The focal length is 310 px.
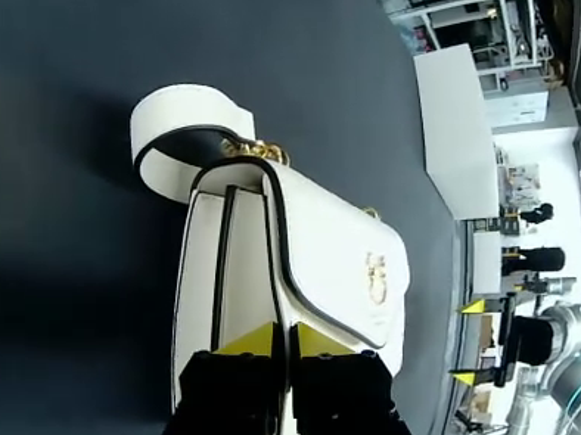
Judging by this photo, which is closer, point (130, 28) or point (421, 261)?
point (130, 28)

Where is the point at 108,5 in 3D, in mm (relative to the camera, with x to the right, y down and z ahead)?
(-98, -116, 119)

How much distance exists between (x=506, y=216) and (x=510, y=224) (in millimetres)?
162

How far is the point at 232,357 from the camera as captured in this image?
8.5cm

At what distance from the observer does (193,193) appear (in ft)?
0.46

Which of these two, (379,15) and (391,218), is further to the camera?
(379,15)

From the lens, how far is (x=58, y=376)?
3.75 inches

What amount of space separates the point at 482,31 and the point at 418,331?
3.81 metres

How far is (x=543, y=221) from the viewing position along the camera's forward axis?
3.66 meters

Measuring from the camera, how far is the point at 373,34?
44.1 centimetres

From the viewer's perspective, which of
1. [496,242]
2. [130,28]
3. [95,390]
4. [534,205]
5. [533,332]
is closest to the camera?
[95,390]

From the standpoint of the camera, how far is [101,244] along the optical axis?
0.12 meters

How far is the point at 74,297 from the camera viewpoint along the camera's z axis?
109mm

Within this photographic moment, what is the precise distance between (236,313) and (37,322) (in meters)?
0.09

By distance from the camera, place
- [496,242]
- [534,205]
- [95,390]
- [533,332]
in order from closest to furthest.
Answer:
[95,390]
[533,332]
[496,242]
[534,205]

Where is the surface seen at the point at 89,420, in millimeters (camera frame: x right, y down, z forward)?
(-94, 97, 101)

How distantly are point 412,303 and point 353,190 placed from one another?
26.2cm

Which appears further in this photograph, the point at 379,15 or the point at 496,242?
the point at 496,242

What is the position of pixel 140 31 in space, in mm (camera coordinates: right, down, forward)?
(-83, -104, 137)

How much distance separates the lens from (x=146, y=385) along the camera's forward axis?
0.13 meters

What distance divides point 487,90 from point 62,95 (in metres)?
4.59

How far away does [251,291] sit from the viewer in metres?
0.12

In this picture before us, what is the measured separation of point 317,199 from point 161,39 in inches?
5.08
